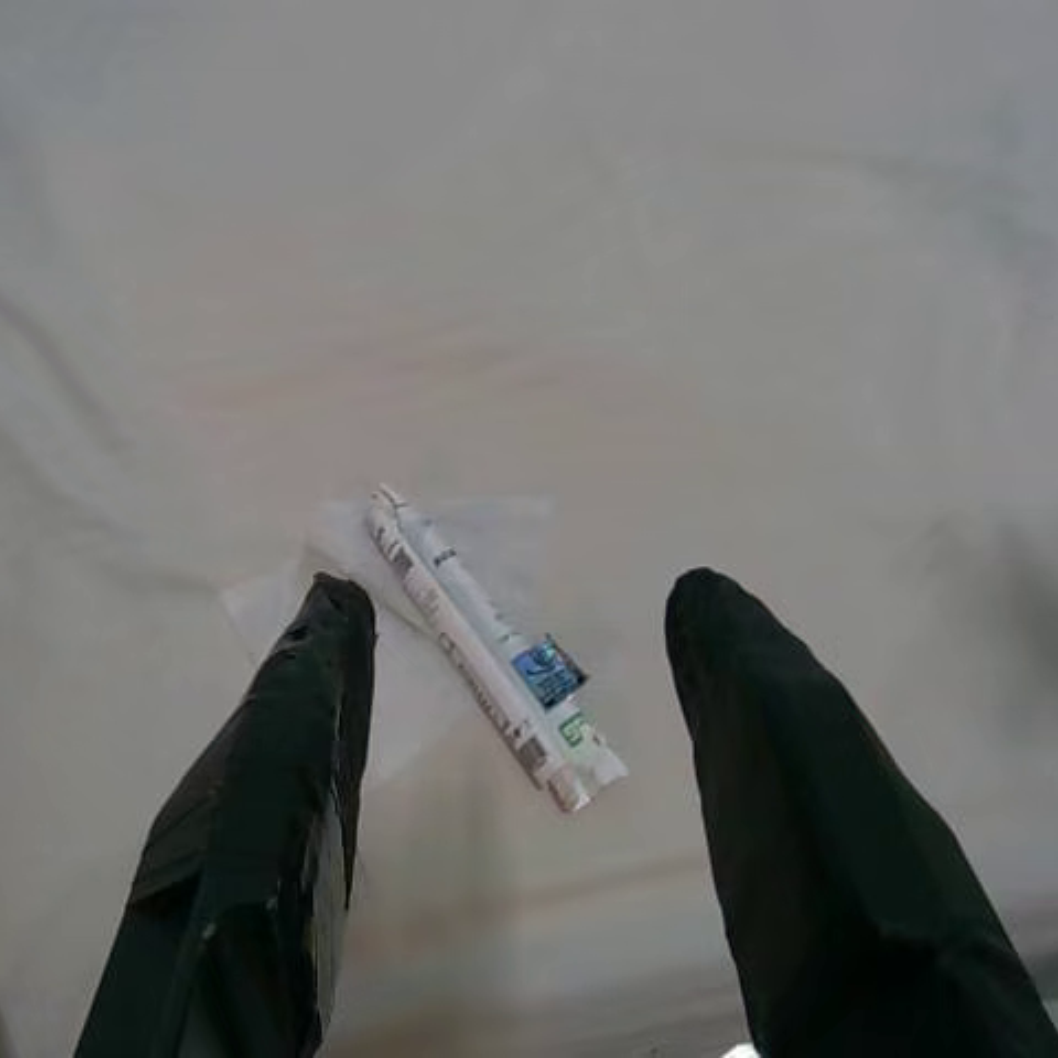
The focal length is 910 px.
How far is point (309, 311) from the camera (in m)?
0.450
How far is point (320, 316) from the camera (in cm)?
44.8
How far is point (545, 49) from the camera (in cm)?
52.0
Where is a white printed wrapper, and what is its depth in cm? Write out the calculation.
Location: (523, 682)
Edges: (392, 489), (600, 787)
Size in pixels = √((600 - 392)² + (787 - 489)²) = 363 px
Physical size ≈ 14.9 cm
Depth = focal length × physical size / size in pixels = 910 × 14.9 / 363 = 37.4 cm
